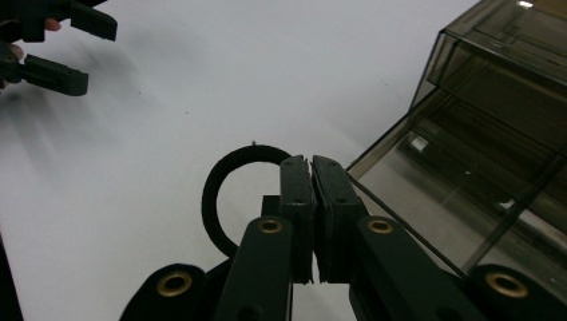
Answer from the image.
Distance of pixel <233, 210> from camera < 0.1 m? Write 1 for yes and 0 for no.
0
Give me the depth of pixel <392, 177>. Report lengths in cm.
Roughly 21.7 cm.
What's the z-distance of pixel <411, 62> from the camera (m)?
Roughly 0.278 m.
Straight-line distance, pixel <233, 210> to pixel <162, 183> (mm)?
Roughly 67 mm.
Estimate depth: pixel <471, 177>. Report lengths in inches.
Roughly 8.2 in.
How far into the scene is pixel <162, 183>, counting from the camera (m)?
Roughly 0.236 m.
